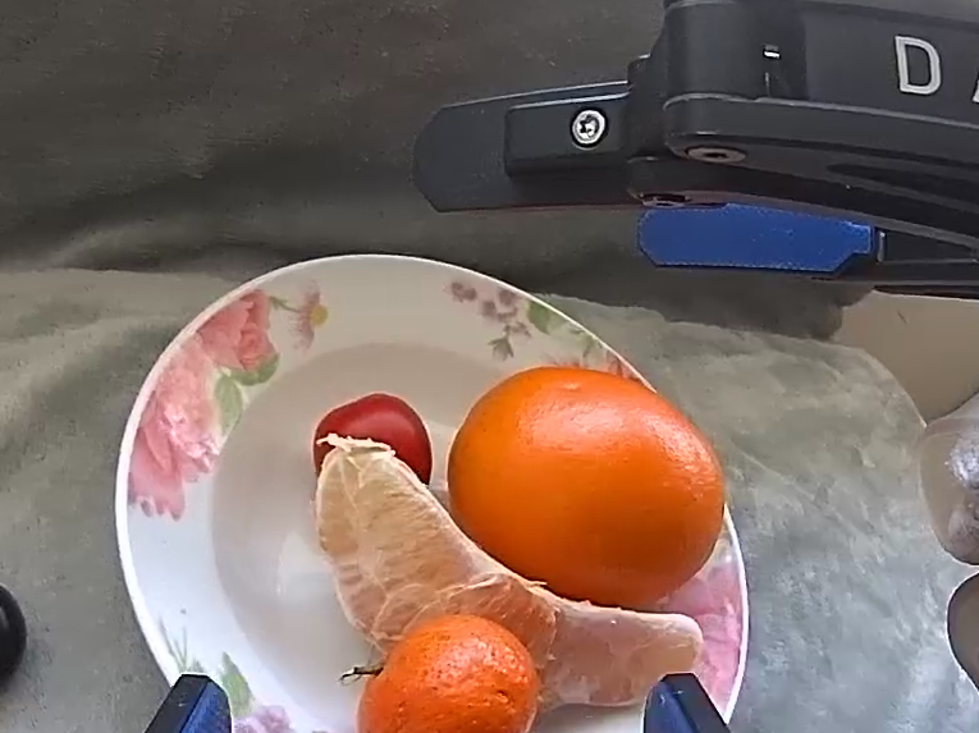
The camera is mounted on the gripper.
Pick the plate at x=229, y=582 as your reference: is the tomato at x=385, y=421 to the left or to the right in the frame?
right
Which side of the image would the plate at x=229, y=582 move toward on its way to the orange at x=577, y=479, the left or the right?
right
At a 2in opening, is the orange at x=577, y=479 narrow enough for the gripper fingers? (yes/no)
no
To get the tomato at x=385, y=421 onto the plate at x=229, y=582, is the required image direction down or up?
down
